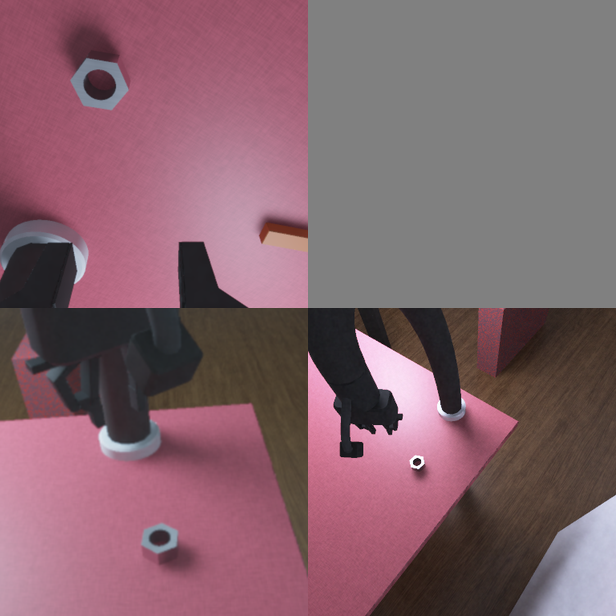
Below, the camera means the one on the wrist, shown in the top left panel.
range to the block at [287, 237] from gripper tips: 31cm
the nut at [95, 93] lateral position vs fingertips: 4cm left
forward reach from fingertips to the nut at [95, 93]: 20cm
